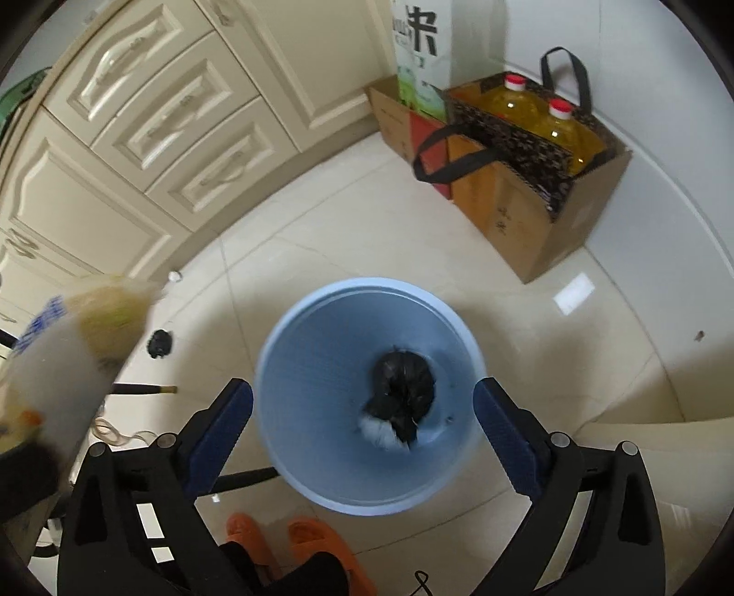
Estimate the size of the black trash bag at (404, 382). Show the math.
Real span ≈ 11.7 cm
Edge pixels: (386, 422), (417, 354)
Span in the image = √((417 - 386)² + (422 - 354)²) = 75 px
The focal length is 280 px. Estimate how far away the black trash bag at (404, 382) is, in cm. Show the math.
Depth = focal length × real span / span in the image = 280 × 11.7 / 75 = 43.7 cm
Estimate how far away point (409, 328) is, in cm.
35.9
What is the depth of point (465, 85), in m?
0.34
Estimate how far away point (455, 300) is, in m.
0.52
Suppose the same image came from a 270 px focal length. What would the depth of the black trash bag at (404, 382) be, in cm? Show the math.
Depth = focal length × real span / span in the image = 270 × 11.7 / 75 = 42.1 cm
